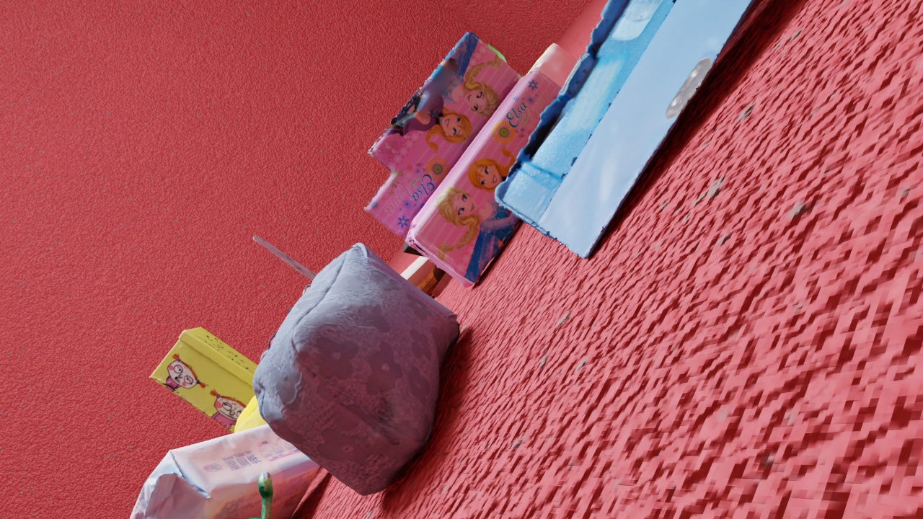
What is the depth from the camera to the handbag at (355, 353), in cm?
45.9
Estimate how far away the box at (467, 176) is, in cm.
64.7
